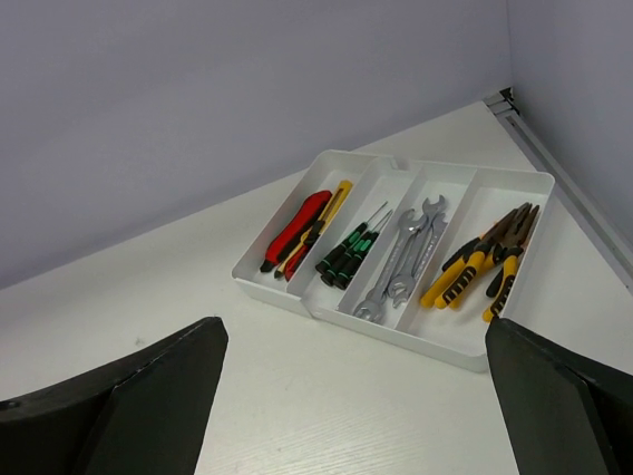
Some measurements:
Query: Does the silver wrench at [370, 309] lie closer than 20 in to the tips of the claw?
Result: Yes
